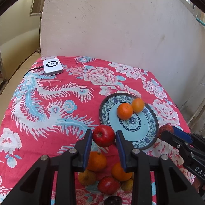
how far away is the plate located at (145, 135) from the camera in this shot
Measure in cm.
Around 18.8 cm.

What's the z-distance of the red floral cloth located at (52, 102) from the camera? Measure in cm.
I'd estimate 19.3 cm.

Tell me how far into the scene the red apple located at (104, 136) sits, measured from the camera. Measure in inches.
It's roughly 4.3 in from the lens.

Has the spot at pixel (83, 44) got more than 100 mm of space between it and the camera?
yes

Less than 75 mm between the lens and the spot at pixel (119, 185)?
no

